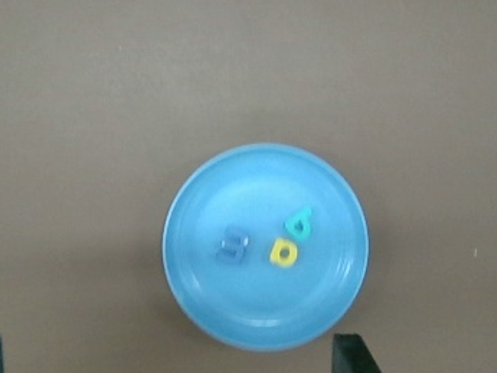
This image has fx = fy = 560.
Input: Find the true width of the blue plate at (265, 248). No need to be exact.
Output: ~20 cm
